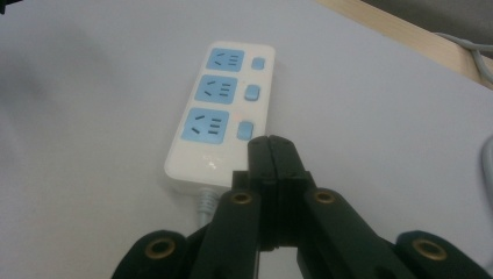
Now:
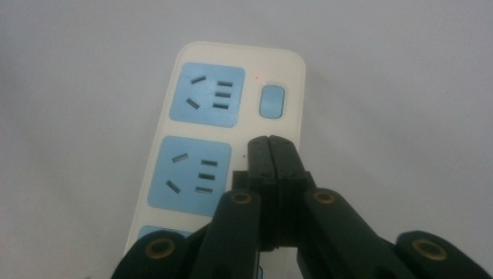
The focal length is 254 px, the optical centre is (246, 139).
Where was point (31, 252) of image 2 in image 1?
[117, 141]
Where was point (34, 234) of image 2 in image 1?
[119, 133]
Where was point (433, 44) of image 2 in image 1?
[346, 54]
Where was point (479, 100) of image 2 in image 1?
[371, 77]
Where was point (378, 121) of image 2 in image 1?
[317, 85]
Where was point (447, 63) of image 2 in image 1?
[353, 62]
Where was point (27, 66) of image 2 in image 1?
[116, 58]
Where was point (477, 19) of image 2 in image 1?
[368, 44]
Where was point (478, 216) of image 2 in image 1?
[371, 126]
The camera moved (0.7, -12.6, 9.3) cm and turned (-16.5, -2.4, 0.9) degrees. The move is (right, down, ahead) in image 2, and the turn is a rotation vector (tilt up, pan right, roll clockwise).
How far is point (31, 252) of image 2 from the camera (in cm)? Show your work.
Match in image 1: (117, 141)
Lens distortion: small
Corrected for the turn = (117, 141) rotated by (16.5, 2.4, -0.9) degrees = (125, 69)
Parallax in y = 69 - 252 = -183 px
Pixels from centre = 69 - 139 = -70 px
Depth = (focal length · move down - pixels from centre · move ahead) / parallax = (254 · (-12.6) - (-70) · 9.3) / (-183) = (-3200.4 - (-651)) / (-183) = -2549.4 / (-183) = 13.9 cm
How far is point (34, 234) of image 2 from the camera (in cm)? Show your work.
Match in image 1: (119, 133)
Lens distortion: small
Corrected for the turn = (119, 133) rotated by (16.5, 2.4, -0.9) degrees = (126, 60)
Parallax in y = 60 - 234 = -174 px
Pixels from centre = 60 - 139 = -79 px
Depth = (focal length · move down - pixels from centre · move ahead) / parallax = (254 · (-12.6) - (-79) · 9.3) / (-174) = (-3200.4 - (-734.7)) / (-174) = -2465.7 / (-174) = 14.2 cm
